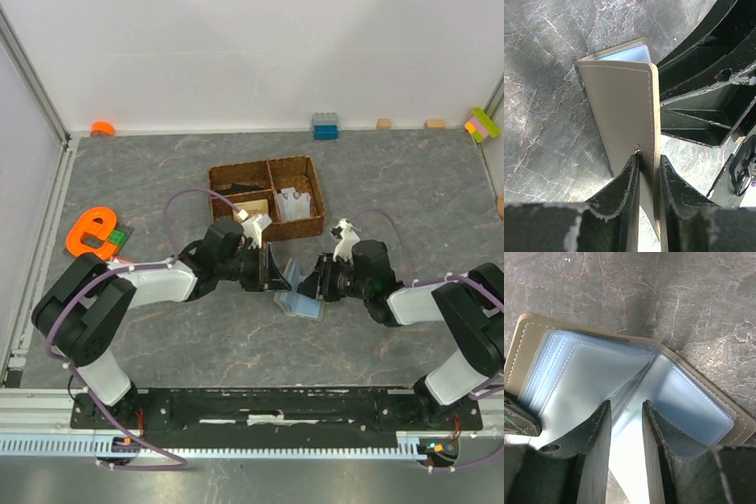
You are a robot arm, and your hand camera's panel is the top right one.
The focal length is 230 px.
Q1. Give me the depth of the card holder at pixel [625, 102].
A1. Estimated at 5.1 inches.

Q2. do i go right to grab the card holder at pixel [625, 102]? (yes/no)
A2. No

